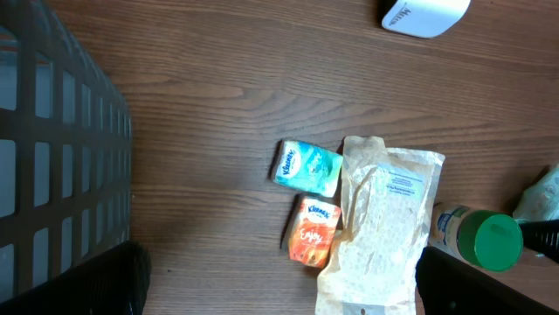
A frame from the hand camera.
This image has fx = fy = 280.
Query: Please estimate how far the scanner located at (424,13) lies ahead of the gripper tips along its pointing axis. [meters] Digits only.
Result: 0.309
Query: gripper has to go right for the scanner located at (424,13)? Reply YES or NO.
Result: YES
